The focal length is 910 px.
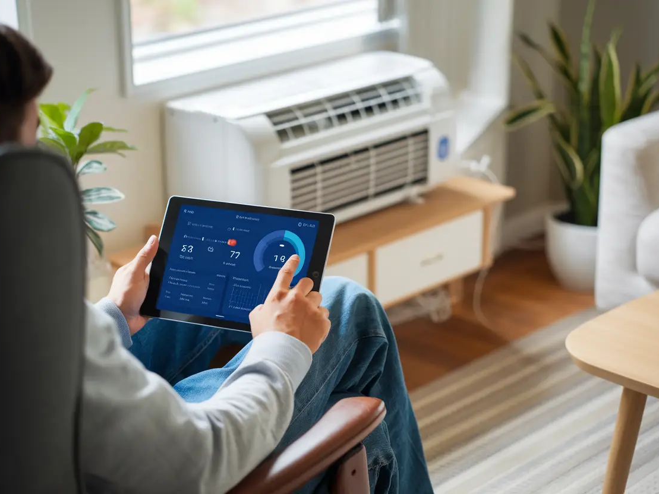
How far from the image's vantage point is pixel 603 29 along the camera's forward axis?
325 centimetres

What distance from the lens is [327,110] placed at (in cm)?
231

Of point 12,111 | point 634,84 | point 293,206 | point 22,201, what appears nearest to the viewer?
point 22,201

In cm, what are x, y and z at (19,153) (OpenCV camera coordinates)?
(-22, -7, 65)

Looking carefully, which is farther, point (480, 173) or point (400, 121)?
point (480, 173)

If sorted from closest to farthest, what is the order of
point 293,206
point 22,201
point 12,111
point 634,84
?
point 22,201, point 12,111, point 293,206, point 634,84

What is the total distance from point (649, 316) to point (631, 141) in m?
0.76

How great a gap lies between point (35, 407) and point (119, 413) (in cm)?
17

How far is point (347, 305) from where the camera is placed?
1.35m

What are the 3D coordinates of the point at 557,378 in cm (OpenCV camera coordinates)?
(59, 34, 237)

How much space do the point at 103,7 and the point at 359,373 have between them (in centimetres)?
117

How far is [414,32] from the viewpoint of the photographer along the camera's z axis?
2.71 m

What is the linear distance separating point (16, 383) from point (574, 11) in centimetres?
284

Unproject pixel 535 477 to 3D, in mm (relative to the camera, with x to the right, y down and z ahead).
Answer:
(436, 488, 1934)

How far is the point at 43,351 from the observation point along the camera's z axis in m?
0.69

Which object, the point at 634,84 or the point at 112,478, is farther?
the point at 634,84

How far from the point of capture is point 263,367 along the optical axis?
3.47ft

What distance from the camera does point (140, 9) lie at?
2.30m

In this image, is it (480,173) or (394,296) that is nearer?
(394,296)

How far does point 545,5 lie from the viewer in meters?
2.97

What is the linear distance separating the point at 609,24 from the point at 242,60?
1508 mm

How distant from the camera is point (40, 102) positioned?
2.01m

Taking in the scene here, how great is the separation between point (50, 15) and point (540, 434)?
1444 mm
